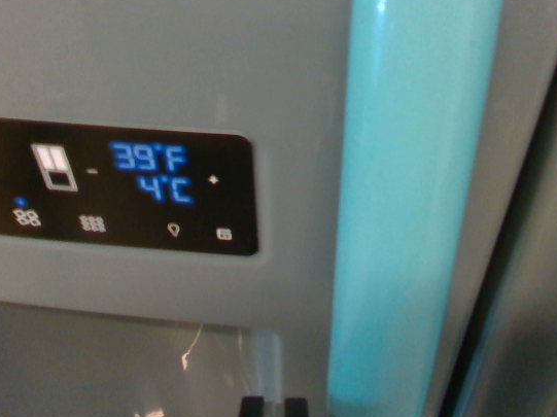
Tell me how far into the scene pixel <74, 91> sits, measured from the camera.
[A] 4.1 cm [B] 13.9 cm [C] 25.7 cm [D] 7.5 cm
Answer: B
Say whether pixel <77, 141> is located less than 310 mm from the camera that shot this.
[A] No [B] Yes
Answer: B
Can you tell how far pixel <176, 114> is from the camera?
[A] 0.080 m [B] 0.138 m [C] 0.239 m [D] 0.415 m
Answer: B
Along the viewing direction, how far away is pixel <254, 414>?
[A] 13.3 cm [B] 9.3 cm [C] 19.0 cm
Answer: A
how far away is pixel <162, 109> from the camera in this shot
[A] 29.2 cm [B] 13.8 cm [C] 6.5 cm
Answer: B
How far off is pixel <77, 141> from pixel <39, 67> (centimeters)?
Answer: 1.8 cm
